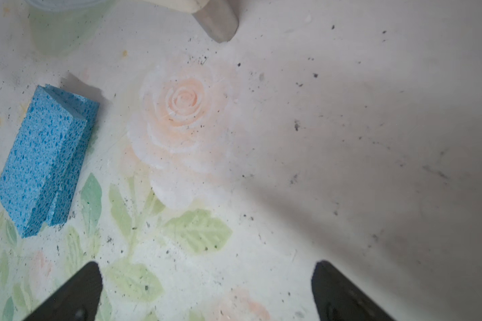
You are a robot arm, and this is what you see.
1. Range to the blue sponges?
The blue sponges sits about 0.204 m away.
2. Looking at the picture, what's the actual width of the blue sponges?
0.079 m, roughly.
